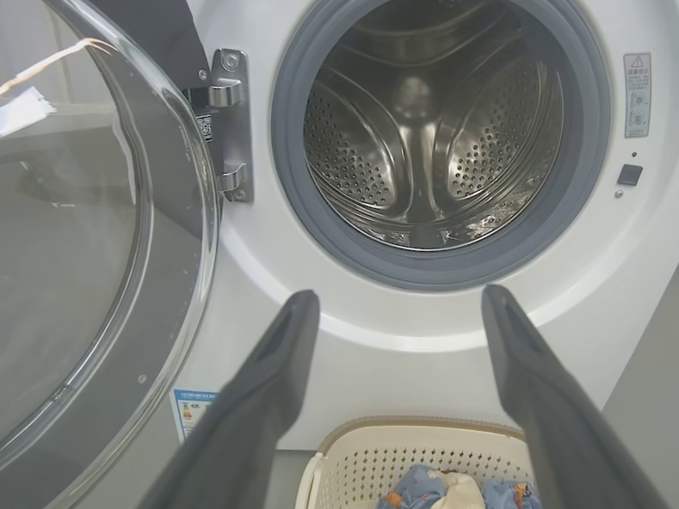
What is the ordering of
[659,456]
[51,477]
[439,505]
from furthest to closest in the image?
[659,456] → [439,505] → [51,477]

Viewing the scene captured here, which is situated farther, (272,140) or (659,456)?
(659,456)

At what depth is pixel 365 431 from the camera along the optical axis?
51.7 cm

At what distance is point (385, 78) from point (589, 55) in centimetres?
18.0

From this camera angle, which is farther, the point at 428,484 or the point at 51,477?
the point at 428,484

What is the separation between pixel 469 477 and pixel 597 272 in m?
0.273

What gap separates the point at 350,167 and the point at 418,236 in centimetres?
10.8

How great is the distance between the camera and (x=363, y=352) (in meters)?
0.495

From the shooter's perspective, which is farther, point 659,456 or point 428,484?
point 659,456

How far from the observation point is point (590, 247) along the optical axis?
43.1 cm

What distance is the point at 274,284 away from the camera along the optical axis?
1.508 feet

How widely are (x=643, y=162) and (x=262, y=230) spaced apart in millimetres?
384

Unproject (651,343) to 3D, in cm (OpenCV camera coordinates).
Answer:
(64.9, 19.2, 80.7)

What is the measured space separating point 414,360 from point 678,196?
0.336 metres

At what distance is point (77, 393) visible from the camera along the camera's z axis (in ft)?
1.030

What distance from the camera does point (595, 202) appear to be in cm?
40.4

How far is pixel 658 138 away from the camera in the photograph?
0.358 metres

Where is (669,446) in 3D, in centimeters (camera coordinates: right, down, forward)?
(52.7, 31.5, 61.8)

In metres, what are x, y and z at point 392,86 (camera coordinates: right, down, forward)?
(0.049, -0.156, 0.381)

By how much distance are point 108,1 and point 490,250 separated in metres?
0.384

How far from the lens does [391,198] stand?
44.4cm

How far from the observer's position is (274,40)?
13.50 inches

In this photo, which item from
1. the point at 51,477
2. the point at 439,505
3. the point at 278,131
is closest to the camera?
the point at 51,477
